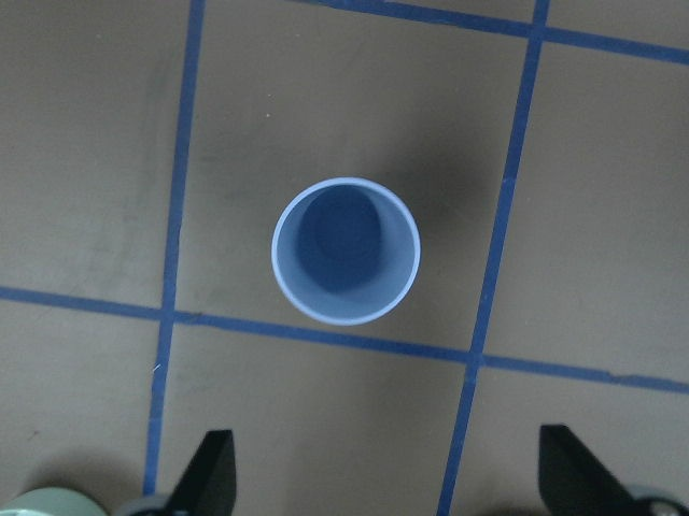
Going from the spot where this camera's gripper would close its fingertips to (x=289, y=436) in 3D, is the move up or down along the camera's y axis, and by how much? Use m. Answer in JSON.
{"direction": "down", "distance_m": 0.083}

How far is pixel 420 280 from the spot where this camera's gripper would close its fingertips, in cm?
22.1

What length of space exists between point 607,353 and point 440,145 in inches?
8.03

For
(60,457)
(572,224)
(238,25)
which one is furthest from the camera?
(60,457)

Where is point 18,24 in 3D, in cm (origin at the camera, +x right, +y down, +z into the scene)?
(-22.6, -16.2, 34.3)

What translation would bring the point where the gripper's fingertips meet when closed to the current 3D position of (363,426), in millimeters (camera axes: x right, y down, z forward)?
(1, 74, 231)

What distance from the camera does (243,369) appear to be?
0.383m

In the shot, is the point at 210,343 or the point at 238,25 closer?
the point at 238,25

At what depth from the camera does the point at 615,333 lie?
38.0cm

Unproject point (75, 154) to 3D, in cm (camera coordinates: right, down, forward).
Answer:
(-19.3, -7.4, 35.7)

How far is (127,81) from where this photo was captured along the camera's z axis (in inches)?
13.75

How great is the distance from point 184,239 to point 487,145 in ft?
0.751

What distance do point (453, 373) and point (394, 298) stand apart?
0.141 m

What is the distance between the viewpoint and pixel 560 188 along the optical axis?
0.363 m

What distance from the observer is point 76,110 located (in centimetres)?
35.2

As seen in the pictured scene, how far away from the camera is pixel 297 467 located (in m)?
0.396

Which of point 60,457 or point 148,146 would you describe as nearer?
point 148,146

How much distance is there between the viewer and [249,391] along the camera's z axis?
1.266 feet

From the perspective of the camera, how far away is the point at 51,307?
375 millimetres

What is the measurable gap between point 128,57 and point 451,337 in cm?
30.7

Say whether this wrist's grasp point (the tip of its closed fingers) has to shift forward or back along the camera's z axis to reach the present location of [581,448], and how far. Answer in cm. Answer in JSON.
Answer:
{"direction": "back", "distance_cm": 3.3}

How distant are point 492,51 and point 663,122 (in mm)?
134

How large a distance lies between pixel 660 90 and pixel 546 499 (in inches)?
12.88

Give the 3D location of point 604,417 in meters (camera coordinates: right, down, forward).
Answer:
(0.201, 0.125, 0.390)

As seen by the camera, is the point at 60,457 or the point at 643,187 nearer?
the point at 643,187

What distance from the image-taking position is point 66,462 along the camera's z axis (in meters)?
0.394

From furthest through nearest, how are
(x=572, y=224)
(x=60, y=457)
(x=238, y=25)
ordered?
(x=60, y=457)
(x=572, y=224)
(x=238, y=25)
